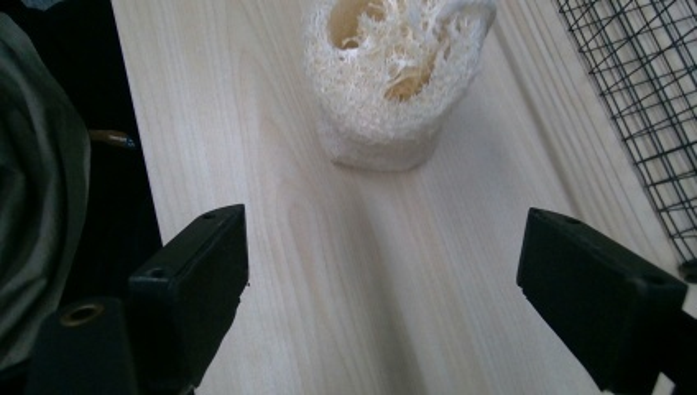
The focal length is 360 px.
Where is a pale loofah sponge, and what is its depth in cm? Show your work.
Pixel: (393, 50)
Edge pixels: (313, 85), (466, 85)
Size in pixels = 466 - 313 = 153 px
True size ~ 4.8 cm
Depth = focal length * true size / size in pixels = 360 * 4.8 / 153 = 11.3 cm
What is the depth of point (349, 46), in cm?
12.2
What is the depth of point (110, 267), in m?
0.272
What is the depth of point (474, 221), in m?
0.180
